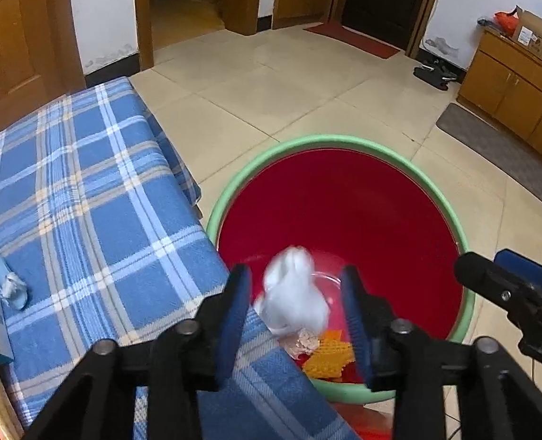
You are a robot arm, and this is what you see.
Q: does the surface at 224,53 exceed 870 mm in distance from the camera
Write 1 for yes and 0 for no.
A: 1
Q: Checking: how far is the surface at 413,282 from my camera right now?
A: About 314 mm.
Q: the depth at the surface at 410,37?
A: About 1937 mm.
Q: Work out whether the surface at 126,39 or the surface at 469,255 is the more distant one.
A: The surface at 126,39.
Q: Where along the depth axis is the surface at 114,292, counting from the camera?
A: About 162 mm.
Q: Camera distance of the surface at 259,417?
A: About 129 mm.
